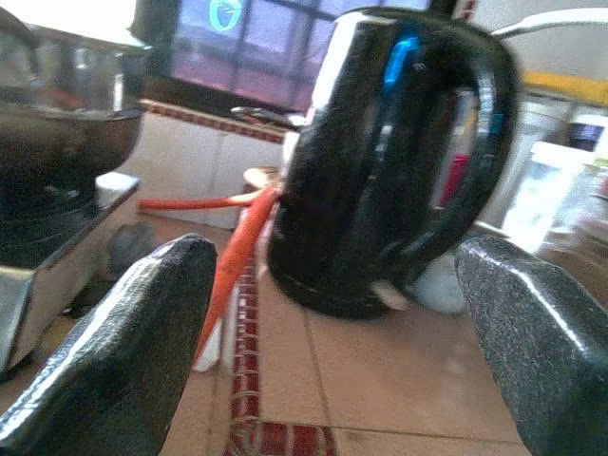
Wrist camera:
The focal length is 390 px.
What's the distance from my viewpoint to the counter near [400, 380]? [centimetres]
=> 29 centimetres or so.
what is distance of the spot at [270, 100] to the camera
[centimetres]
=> Looks like 87 centimetres.
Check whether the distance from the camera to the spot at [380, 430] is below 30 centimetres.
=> Yes
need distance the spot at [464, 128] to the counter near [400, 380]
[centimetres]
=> Somewhere around 21 centimetres.
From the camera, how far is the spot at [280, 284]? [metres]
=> 0.37 metres or so.
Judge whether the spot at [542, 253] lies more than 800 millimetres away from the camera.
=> No
